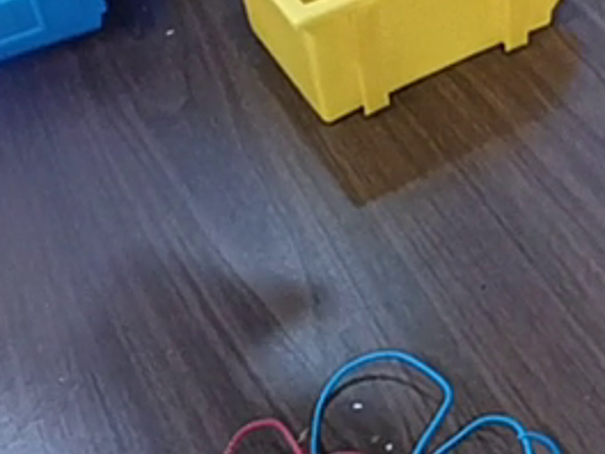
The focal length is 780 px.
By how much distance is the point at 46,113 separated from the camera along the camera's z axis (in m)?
0.45

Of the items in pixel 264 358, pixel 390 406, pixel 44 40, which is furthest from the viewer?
pixel 44 40

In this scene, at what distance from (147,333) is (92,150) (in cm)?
13.0

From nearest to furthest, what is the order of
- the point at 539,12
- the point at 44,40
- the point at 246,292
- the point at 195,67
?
the point at 246,292 → the point at 539,12 → the point at 195,67 → the point at 44,40

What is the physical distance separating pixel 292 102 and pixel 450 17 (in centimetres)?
9.6

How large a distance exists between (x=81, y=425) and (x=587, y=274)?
0.23m

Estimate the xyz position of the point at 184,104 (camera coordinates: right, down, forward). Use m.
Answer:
(-0.067, -0.069, 0.434)

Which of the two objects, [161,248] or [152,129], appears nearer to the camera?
[161,248]

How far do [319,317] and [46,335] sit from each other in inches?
5.20

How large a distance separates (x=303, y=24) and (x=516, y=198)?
0.415ft

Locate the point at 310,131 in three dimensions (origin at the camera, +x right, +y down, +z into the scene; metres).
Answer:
(0.004, -0.049, 0.403)

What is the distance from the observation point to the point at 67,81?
0.47 metres

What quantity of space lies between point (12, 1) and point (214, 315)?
250 millimetres

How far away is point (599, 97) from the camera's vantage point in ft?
1.26

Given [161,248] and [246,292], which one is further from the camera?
[161,248]

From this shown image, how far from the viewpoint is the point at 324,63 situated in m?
0.37

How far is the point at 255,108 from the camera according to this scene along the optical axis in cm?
42.0

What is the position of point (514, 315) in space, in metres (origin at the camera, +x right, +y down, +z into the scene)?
(0.088, 0.037, 0.316)

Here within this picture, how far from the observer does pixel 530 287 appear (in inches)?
12.67

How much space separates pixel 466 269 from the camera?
334mm

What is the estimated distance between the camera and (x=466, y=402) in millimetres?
297

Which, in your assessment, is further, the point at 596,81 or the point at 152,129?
the point at 152,129

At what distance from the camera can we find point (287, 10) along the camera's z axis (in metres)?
0.34
